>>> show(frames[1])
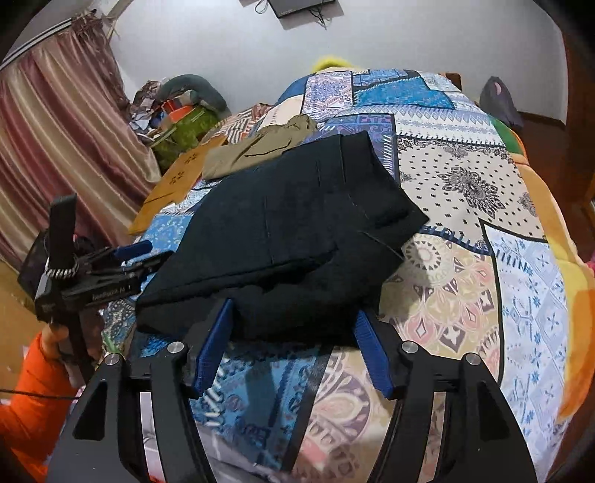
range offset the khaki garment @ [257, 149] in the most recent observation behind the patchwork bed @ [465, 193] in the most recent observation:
310 millimetres
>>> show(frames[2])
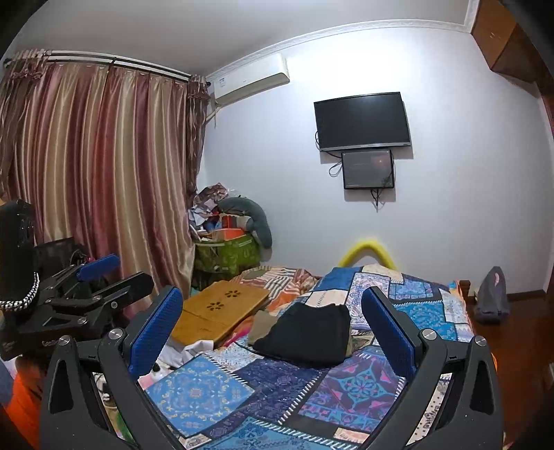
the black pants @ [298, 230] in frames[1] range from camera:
140 millimetres
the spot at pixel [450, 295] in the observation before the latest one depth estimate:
128 millimetres
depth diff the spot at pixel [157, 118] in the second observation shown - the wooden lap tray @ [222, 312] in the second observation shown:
766 millimetres
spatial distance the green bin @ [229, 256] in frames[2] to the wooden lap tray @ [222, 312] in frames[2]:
893 millimetres
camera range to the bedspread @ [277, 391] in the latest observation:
372 millimetres
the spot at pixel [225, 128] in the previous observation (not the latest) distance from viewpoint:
1043 millimetres
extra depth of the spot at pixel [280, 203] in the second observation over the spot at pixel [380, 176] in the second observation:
540 millimetres
